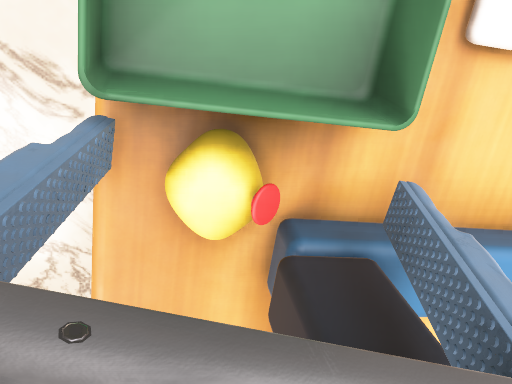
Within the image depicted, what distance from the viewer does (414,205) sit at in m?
0.185

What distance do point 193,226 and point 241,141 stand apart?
0.047 meters

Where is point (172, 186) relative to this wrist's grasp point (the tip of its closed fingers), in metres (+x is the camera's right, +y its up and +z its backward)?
(-0.037, -0.006, 0.001)

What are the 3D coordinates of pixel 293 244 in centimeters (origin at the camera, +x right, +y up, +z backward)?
(1.9, -2.7, -23.5)

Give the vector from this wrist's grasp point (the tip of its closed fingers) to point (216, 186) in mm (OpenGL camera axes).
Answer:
(-17, -6, 5)

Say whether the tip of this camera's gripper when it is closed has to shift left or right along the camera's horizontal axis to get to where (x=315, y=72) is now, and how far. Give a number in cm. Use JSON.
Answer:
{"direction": "right", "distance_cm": 3.0}

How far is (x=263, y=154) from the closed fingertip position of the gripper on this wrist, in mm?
38

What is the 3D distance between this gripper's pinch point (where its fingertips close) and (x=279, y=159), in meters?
0.042

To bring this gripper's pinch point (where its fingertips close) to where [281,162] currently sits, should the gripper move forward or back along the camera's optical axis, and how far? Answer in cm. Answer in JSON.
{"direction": "forward", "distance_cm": 4.0}

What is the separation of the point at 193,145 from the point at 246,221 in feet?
0.156

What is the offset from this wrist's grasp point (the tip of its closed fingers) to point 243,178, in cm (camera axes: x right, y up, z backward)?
(-0.5, -0.2, 0.1)

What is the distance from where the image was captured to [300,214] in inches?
10.37

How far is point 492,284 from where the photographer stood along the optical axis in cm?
13.4

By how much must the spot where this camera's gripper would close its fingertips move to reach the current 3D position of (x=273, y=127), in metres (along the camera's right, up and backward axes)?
(0.010, 0.026, -0.031)

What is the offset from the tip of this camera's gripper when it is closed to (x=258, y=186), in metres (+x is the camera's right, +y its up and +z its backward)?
(0.002, -0.006, -0.007)

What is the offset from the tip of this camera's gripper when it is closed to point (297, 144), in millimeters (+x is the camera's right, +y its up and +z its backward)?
(23, 17, -37)

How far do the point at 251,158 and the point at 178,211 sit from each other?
0.043 m

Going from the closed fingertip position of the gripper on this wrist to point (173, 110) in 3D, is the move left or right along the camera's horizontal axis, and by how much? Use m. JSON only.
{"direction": "left", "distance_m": 0.040}

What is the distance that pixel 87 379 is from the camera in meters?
0.062

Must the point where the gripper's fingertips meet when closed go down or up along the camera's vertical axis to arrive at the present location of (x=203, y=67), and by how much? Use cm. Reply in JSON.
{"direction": "up", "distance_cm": 5.1}
